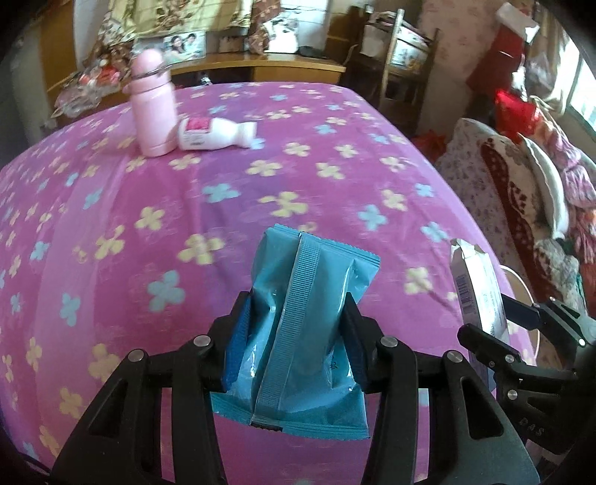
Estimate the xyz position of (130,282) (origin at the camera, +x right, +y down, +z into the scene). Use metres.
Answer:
(-0.160, 0.037, 0.179)

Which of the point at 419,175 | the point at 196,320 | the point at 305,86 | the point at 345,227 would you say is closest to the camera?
the point at 196,320

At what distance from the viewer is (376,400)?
0.149 metres

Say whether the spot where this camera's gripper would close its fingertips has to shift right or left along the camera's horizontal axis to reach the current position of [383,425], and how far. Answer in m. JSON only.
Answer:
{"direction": "right", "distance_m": 0.022}

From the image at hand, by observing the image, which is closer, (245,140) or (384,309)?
(384,309)

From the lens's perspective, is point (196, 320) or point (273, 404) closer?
point (273, 404)

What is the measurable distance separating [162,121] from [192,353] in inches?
12.64

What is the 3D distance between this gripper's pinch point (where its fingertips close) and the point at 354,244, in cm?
12.9

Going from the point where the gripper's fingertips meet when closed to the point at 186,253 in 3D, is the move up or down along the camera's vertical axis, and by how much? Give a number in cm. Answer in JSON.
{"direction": "up", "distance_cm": 2.5}

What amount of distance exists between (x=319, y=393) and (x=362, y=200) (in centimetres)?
24.2

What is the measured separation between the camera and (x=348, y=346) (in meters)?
0.087

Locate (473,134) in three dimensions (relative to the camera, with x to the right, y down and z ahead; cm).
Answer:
(71.1, -43.6, 63.1)

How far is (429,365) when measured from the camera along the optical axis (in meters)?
0.064

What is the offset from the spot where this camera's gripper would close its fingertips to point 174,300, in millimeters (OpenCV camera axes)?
(-106, 15, 47)

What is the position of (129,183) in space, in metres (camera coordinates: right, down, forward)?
(-0.232, -0.084, 0.251)

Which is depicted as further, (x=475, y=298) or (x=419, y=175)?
(x=419, y=175)

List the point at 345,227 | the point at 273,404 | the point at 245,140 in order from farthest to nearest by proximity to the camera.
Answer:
the point at 245,140 → the point at 345,227 → the point at 273,404

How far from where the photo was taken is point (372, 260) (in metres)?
0.122

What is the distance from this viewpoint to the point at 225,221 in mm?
234

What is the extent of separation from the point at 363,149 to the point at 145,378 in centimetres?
40.9

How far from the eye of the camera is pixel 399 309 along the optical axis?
0.659 ft

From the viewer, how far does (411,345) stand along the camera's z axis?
180 mm

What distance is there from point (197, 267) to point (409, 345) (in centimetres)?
21.1

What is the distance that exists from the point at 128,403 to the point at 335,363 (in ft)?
0.280

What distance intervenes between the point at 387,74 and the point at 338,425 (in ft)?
5.004

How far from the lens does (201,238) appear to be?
0.219 meters

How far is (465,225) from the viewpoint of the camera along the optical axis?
0.962 feet
